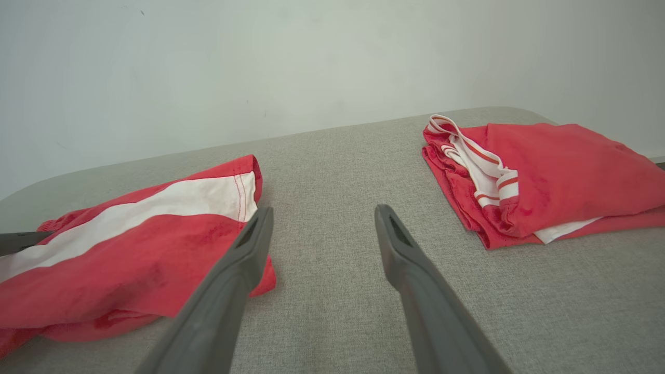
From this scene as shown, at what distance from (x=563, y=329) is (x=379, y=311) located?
0.370 ft

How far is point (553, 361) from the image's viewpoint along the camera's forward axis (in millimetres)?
139

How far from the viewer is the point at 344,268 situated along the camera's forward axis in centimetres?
20.0

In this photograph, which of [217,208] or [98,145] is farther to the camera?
[98,145]

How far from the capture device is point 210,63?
1.780 feet

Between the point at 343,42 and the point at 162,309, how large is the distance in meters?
0.558

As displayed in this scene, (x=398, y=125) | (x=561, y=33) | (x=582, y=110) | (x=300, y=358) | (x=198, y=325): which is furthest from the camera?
(x=582, y=110)

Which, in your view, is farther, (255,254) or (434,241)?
(434,241)

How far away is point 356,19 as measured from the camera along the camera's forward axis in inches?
19.69

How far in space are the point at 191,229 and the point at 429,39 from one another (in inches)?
22.73

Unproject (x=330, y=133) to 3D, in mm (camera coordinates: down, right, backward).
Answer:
(-123, -6, -425)

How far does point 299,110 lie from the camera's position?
603mm

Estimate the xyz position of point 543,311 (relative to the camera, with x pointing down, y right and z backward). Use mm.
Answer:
(68, 135, -159)

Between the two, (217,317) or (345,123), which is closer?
(217,317)

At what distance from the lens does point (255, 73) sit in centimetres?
55.5

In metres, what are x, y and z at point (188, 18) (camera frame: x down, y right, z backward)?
(-0.378, -0.291, -0.494)

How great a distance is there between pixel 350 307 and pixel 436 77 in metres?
0.571

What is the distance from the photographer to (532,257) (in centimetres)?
18.7

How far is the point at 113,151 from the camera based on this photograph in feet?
2.152

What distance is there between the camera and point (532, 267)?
0.181m

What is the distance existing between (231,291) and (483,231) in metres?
0.197

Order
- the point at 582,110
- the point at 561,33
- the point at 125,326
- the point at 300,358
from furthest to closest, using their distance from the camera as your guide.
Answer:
the point at 582,110 → the point at 561,33 → the point at 125,326 → the point at 300,358

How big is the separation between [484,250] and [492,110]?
0.356 metres
